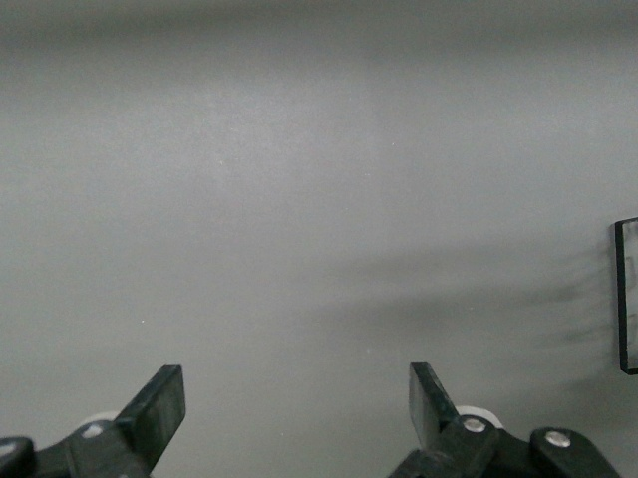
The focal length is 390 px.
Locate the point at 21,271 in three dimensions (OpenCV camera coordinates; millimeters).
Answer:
(-421, 39, 536)

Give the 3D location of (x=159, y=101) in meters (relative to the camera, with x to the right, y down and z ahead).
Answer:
(-0.212, -0.186, 0.503)

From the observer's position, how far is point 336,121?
509 mm

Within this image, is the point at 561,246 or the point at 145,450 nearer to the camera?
the point at 145,450

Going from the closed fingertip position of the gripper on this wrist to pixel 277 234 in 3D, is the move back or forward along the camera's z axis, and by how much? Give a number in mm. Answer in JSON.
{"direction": "forward", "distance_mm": 366}

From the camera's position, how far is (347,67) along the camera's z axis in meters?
0.498

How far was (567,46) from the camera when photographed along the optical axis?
49.6cm

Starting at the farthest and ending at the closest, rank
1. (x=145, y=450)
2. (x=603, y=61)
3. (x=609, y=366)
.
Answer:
(x=609, y=366)
(x=603, y=61)
(x=145, y=450)

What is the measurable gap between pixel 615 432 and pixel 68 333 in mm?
822

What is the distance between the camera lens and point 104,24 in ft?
1.601

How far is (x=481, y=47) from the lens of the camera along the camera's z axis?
1.626ft

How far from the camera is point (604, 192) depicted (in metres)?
0.524

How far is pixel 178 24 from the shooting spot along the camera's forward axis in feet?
1.603

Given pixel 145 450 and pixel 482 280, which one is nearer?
pixel 145 450

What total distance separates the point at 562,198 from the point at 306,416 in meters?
0.478

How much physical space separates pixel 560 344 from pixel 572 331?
0.083ft

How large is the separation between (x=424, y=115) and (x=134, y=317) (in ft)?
1.603

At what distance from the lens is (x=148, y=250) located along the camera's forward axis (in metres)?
0.533

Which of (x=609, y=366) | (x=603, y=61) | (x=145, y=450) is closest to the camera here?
(x=145, y=450)

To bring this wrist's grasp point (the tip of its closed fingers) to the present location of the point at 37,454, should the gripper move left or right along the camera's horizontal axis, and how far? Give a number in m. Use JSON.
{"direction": "left", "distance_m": 0.066}

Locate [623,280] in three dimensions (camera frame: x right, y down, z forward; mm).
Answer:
(427, 53, 542)

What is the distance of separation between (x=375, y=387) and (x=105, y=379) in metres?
0.396

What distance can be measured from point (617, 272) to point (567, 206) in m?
0.122

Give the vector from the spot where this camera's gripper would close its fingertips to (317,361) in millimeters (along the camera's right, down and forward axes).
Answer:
(4, 110, 395)

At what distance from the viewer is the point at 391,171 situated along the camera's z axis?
0.519 meters

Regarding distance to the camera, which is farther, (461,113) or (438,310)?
(438,310)

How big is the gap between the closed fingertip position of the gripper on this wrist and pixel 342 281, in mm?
379
